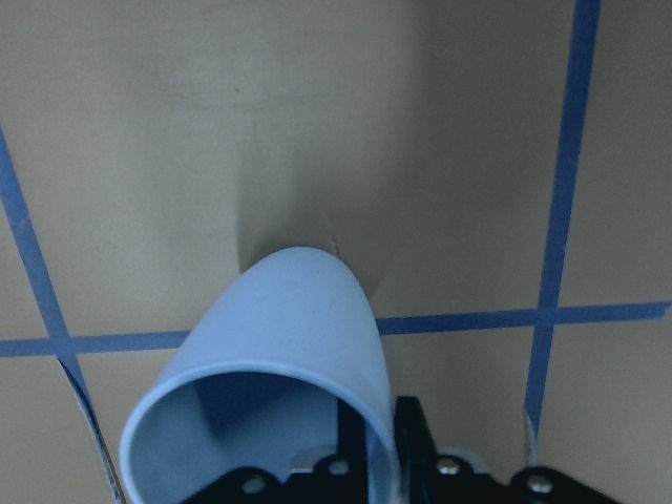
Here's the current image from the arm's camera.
**Question:** Do you think point (86, 27) or point (592, 402) is closer to the camera? Return JSON.
**Answer:** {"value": "point (86, 27)"}

**Question:** How far back from the lens is point (72, 385) (centimeters)? Return JSON.
**Answer:** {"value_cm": 25}

**Question:** depth from camera for point (448, 237)
Report lengths in centimeters. Return JSON.
**Answer:** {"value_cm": 22}

**Question:** So how far away from us is point (503, 284) in this picture (centimeters)? Return JSON.
**Answer:** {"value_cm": 23}

**Question:** From the camera, how far is point (359, 66) (centimeters)? Return JSON.
**Answer:** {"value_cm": 19}

**Question:** Estimate how far from the lens point (257, 161) is. Report lengths in centimeters. Return JSON.
**Answer:** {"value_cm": 21}

**Question:** In the actual world, point (592, 402) is how far from point (448, 237) (centimeters)? Return JSON.
**Answer:** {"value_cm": 13}

